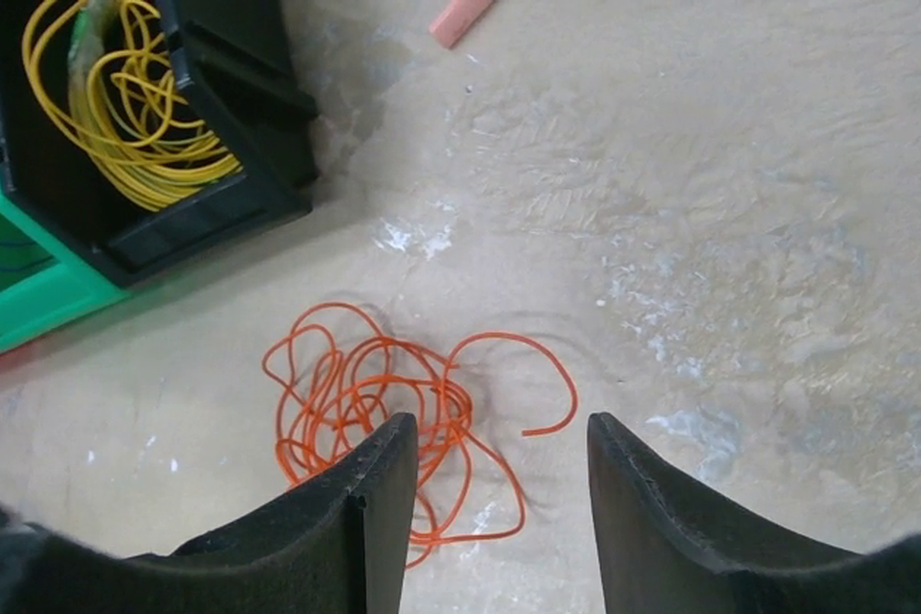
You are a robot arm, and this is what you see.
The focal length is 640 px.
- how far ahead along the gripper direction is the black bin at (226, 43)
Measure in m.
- 0.171 m
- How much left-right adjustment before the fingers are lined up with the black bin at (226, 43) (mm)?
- left by 109 mm
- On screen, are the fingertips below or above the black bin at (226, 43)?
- below
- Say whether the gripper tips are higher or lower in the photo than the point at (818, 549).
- higher
